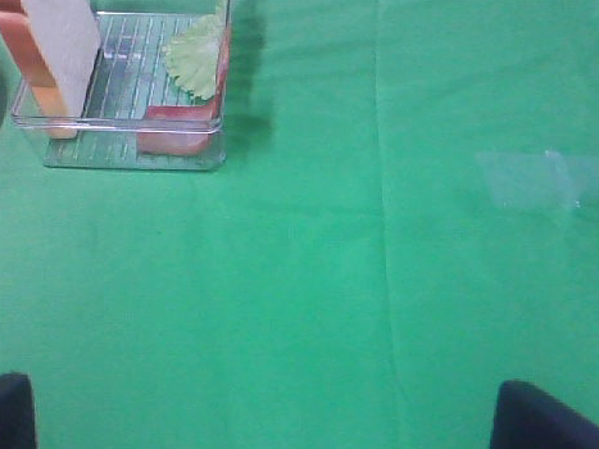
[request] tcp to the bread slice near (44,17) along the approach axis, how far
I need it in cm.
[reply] approx. 32.6 cm
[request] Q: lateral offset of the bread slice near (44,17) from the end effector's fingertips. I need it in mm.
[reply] left 131 mm
